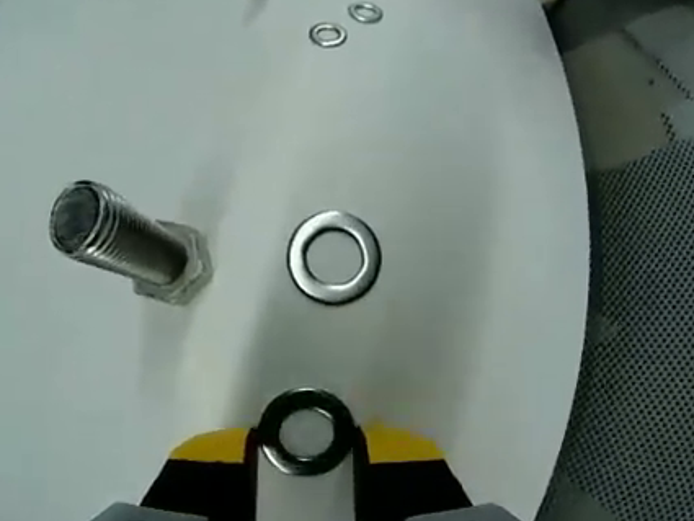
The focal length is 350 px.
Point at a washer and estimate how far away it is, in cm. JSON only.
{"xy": [335, 294], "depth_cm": 13.1}
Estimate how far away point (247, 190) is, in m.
0.14
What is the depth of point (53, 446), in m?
0.12
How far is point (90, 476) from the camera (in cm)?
12.1
